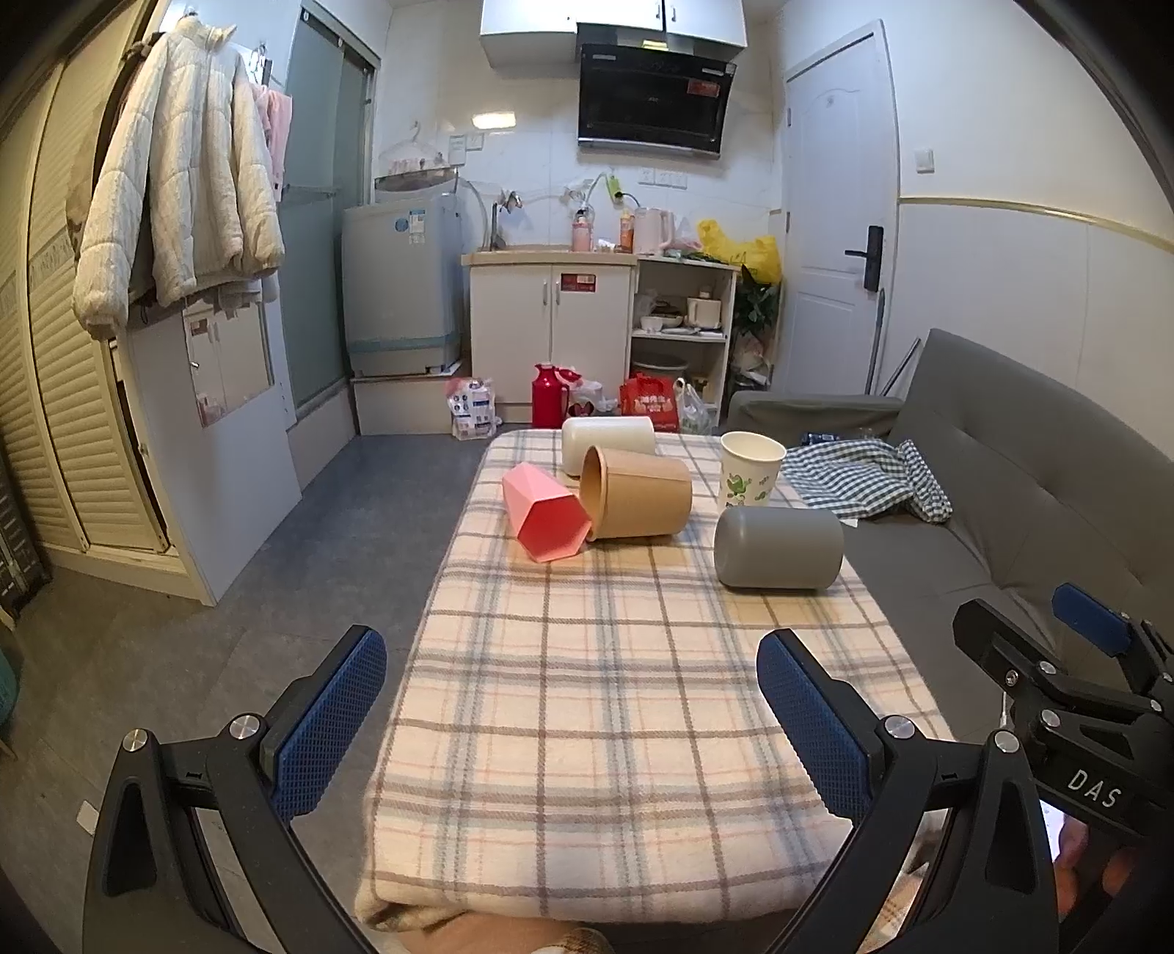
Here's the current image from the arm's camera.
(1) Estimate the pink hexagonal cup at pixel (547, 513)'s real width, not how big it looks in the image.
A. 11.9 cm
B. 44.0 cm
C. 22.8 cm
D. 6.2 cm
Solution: D
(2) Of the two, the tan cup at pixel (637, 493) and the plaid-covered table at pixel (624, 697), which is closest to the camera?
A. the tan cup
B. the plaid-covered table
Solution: B
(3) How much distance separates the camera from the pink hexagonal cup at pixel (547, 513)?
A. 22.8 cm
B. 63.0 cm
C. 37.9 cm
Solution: C
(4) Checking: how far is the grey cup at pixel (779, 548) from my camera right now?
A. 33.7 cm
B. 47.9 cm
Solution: A
